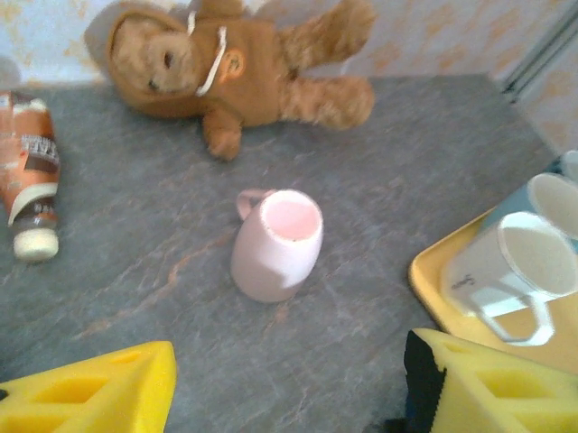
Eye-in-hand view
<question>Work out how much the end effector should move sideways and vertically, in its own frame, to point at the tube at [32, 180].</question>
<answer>The sideways and vertical offset from the gripper's axis to the tube at [32, 180] is 23.5 centimeters to the left and 3.8 centimeters down.</answer>
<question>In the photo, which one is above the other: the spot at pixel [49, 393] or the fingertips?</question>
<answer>In the photo, the fingertips are above the spot at pixel [49, 393].</answer>
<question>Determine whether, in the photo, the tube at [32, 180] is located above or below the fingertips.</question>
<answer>The tube at [32, 180] appears above the fingertips in the photo.</answer>
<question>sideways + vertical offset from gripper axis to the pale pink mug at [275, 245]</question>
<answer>Go 1.1 centimeters to the left and 7.1 centimeters down.</answer>
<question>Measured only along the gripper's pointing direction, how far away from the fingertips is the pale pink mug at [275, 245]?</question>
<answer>Around 17.5 centimeters to go.</answer>
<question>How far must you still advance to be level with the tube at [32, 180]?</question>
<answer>23.1 centimeters in the pointing direction.</answer>
